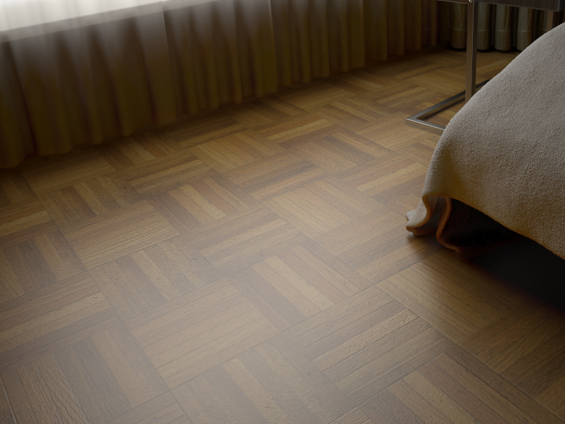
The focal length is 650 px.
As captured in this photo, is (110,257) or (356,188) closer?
(110,257)

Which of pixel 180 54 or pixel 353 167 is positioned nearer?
pixel 353 167

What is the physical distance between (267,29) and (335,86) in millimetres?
423

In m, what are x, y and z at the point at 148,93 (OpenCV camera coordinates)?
(-0.50, -0.44, 2.41)

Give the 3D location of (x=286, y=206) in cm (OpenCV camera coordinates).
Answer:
(1, -2, 191)

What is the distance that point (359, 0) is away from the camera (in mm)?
2717

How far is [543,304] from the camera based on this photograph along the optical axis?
4.70ft

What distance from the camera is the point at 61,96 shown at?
2.21 meters

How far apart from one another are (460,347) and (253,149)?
115 cm

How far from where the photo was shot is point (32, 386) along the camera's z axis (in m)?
1.38

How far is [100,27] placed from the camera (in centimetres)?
221

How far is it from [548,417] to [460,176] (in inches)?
20.6

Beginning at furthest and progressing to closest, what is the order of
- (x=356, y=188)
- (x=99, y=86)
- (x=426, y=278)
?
(x=99, y=86), (x=356, y=188), (x=426, y=278)

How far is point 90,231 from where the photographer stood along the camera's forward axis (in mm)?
1889

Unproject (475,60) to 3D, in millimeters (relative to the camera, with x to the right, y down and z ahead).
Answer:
(626, -488, 2042)

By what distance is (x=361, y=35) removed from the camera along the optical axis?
279 centimetres

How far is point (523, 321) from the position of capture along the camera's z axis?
4.57 feet

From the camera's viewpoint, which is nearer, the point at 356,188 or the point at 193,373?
the point at 193,373

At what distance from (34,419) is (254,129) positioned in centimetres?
138

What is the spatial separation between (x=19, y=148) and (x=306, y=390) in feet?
4.68

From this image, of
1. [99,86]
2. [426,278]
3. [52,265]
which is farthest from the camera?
[99,86]

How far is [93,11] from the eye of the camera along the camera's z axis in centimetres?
219

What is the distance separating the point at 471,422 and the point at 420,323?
0.27m
